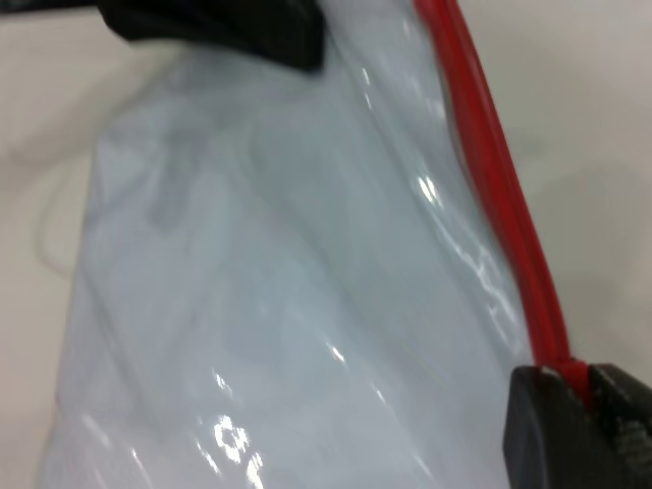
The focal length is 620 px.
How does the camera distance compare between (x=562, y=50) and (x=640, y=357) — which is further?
(x=562, y=50)

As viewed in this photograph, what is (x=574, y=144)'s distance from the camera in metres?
0.182

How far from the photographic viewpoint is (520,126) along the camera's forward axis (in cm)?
19.3

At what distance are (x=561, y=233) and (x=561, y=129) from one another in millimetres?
37

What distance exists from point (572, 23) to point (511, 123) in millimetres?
45

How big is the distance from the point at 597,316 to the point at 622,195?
37 millimetres

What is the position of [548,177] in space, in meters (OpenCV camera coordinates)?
(0.066, -0.021, 0.180)

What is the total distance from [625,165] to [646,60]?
40 mm

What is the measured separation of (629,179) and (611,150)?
0.012 m

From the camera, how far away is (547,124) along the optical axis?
0.623ft

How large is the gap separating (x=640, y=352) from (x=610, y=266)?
2.4 cm

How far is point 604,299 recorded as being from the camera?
0.155 metres

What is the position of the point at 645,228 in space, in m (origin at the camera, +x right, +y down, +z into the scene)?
(0.083, -0.005, 0.161)

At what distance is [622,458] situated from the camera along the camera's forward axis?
0.309ft

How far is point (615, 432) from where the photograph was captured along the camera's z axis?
101 millimetres

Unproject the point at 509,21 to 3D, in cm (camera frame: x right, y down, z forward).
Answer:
(6.6, -8.0, 21.9)

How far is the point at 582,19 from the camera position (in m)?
0.207

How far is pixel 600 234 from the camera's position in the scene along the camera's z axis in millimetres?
164

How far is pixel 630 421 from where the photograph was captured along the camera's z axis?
98 mm
